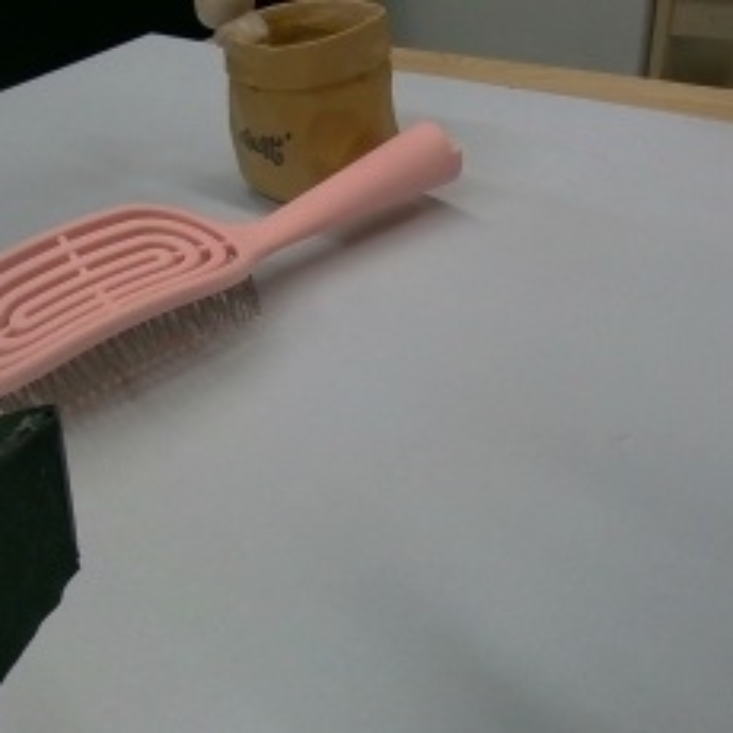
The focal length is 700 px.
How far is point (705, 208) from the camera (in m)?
0.286
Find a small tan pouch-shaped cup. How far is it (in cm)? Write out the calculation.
Location: (313, 113)
Edges: (232, 106), (391, 93)
Size in pixels = √((391 - 232)² + (106 - 93)²) = 160 px
Real size ≈ 7.3 cm
Depth = focal length · real size / size in pixels = 700 · 7.3 / 160 = 31.9 cm
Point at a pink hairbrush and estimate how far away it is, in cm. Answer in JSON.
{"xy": [125, 282], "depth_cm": 24.5}
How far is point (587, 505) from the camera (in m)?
0.184
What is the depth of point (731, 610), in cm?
15.7
